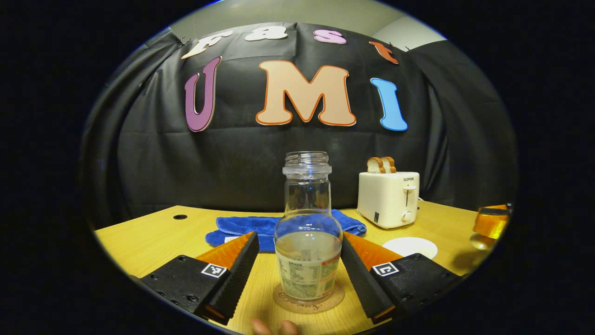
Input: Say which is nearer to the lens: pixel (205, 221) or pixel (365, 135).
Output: Pixel (205, 221).
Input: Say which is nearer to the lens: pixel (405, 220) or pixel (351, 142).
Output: Pixel (405, 220).
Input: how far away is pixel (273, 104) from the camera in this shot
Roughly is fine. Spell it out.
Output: Forty-three centimetres.
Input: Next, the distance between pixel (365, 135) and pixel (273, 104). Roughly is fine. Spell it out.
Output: Thirty-four centimetres.
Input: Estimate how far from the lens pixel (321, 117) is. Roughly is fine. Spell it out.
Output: Forty-five centimetres.
